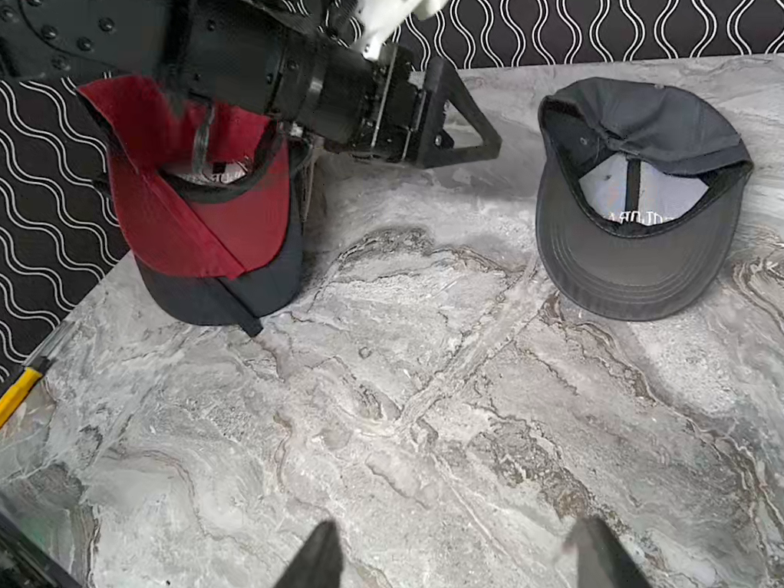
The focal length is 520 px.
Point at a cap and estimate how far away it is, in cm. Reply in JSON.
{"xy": [631, 251], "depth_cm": 44.7}
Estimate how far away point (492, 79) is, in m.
0.75
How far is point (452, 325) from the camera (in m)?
0.48
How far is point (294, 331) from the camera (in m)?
0.53
